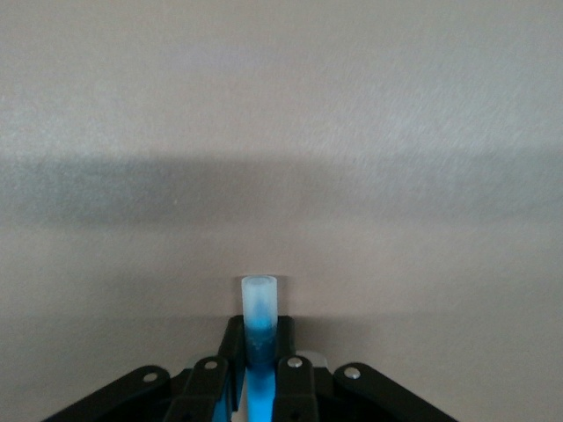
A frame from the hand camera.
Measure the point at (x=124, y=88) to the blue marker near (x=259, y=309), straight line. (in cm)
11.0cm.
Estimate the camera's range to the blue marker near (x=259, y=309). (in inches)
5.6in.
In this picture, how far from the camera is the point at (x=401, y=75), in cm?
14.3cm.
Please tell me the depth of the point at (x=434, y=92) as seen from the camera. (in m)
0.144m.
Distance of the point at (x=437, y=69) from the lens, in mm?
142mm.
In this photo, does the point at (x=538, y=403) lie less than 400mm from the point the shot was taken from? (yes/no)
Yes.
